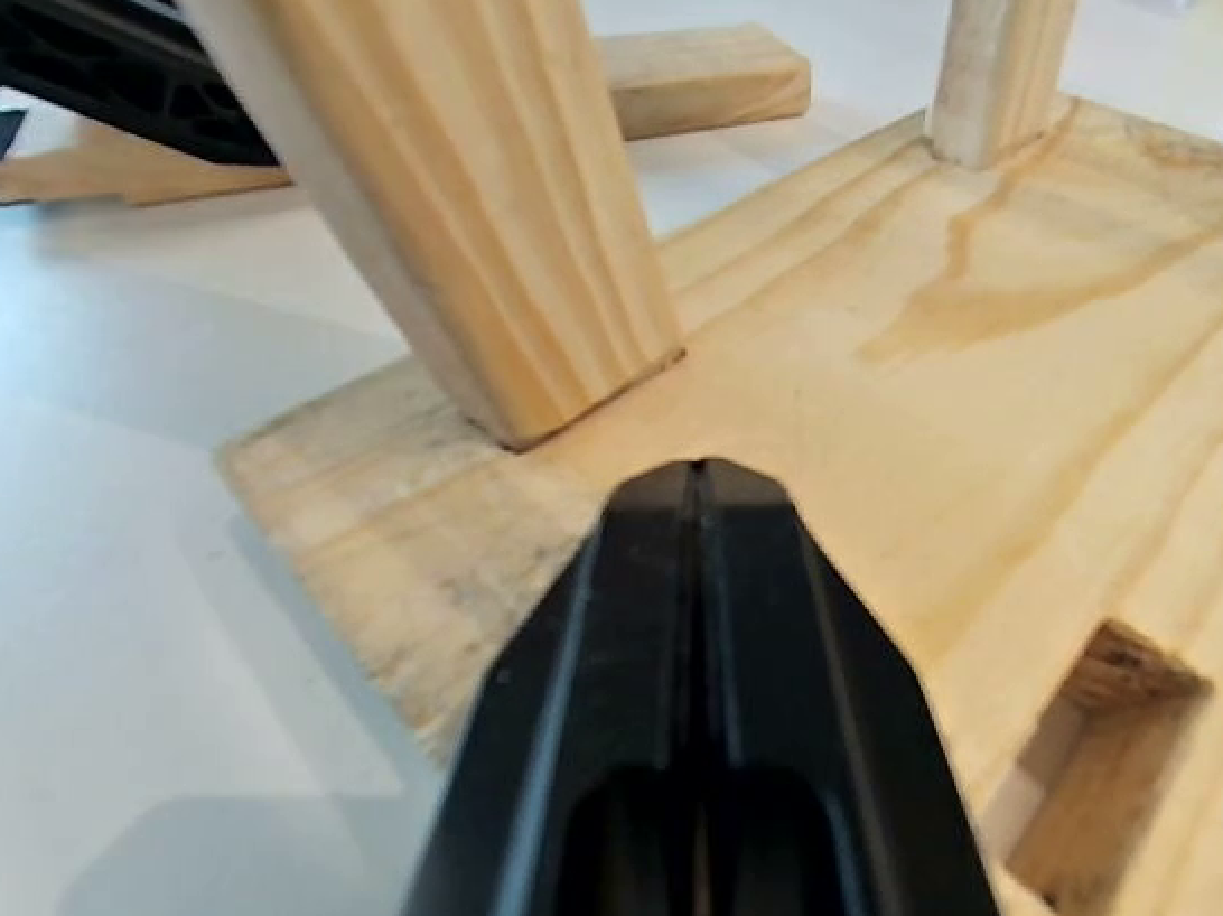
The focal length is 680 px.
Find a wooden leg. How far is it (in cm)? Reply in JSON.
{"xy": [424, 83], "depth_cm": 8.5}
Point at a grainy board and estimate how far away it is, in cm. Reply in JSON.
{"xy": [1040, 386], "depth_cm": 12.5}
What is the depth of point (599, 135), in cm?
10.2
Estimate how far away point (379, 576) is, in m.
0.094
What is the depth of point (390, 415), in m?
0.118
